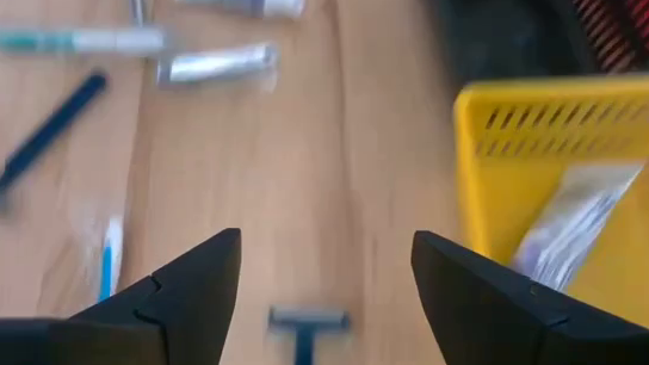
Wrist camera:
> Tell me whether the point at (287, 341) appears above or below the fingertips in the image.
below
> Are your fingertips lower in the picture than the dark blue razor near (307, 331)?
no
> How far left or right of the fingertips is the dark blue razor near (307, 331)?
left by 6 mm
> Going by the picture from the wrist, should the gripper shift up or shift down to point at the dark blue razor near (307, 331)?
down
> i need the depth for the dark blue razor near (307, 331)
196 mm
